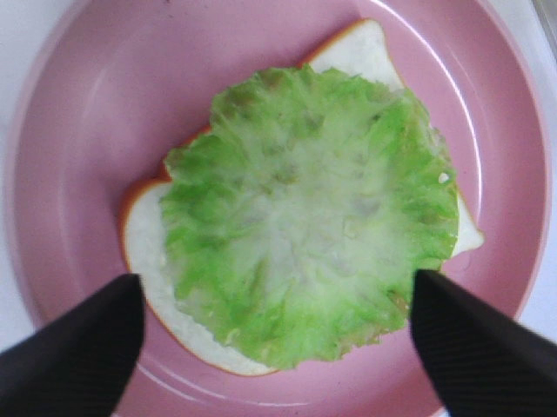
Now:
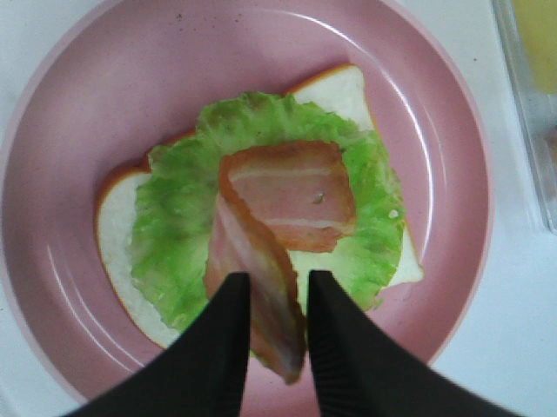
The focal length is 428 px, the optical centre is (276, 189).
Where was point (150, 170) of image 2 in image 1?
[169, 179]
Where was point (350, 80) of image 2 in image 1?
[368, 36]
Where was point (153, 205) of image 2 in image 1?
[181, 216]
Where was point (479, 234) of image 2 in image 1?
[539, 182]
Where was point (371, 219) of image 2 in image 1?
[419, 188]
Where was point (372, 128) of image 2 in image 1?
[402, 86]
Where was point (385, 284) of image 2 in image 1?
[447, 256]
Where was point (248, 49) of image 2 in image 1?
[249, 25]
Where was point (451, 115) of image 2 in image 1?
[485, 55]
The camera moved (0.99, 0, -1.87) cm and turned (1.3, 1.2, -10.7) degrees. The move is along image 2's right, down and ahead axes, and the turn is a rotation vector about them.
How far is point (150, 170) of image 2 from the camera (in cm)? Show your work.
Match in image 1: (169, 179)
Lens distortion: small
Without the rotation = (169, 179) rotated by (-1.3, -1.2, 10.7) degrees = (162, 168)
Parallax in x = 162 - 150 = 12 px
Pixels from centre = 162 - 276 = -114 px
Depth = (focal length * move right - pixels from centre * move ahead) / parallax = (428 * 0.99 - (-114) * (-1.87)) / 12 = (423.72 - 213.18) / 12 = 210.54 / 12 = 17.5 cm
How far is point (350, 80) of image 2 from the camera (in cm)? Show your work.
Match in image 1: (368, 36)
Lens distortion: small
Without the rotation = (368, 36) rotated by (-1.3, -1.2, 10.7) degrees = (384, 66)
Parallax in x = 384 - 350 = 34 px
Pixels from centre = 384 - 276 = 108 px
Depth = (focal length * move right - pixels from centre * move ahead) / parallax = (428 * 0.99 - 108 * (-1.87)) / 34 = (423.72 - (-201.96)) / 34 = 625.68 / 34 = 18.4 cm
